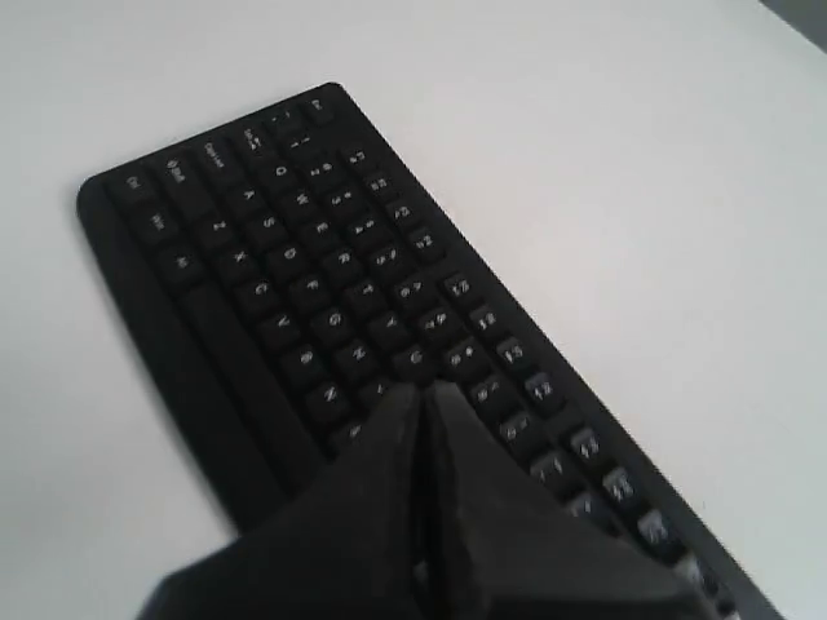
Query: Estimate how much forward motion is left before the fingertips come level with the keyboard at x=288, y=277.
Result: Around 15.3 centimetres forward.
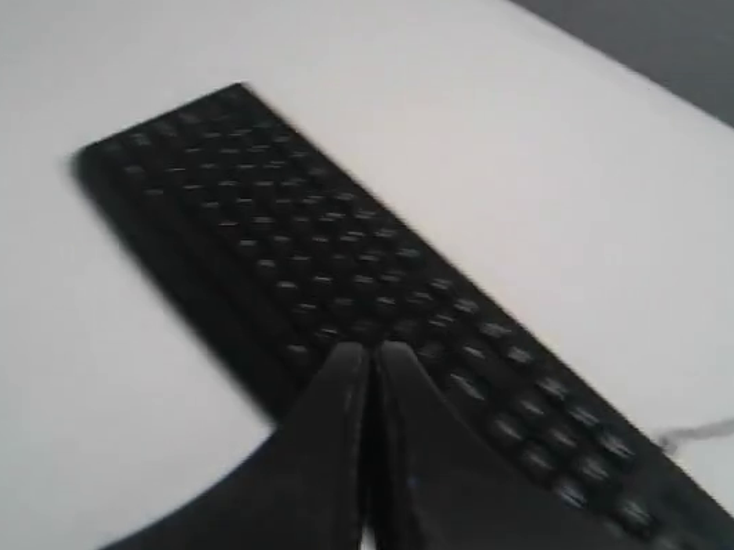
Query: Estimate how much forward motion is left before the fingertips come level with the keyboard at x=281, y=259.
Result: Around 27.2 centimetres forward.
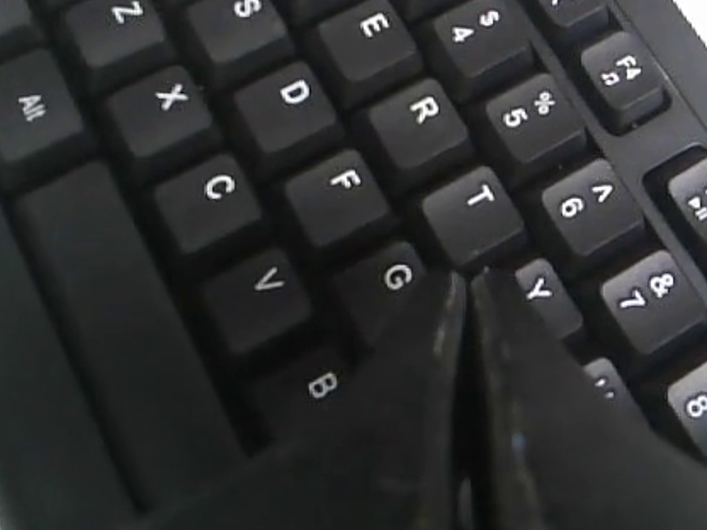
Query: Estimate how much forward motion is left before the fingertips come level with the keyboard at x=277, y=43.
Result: Around 4.7 centimetres forward.
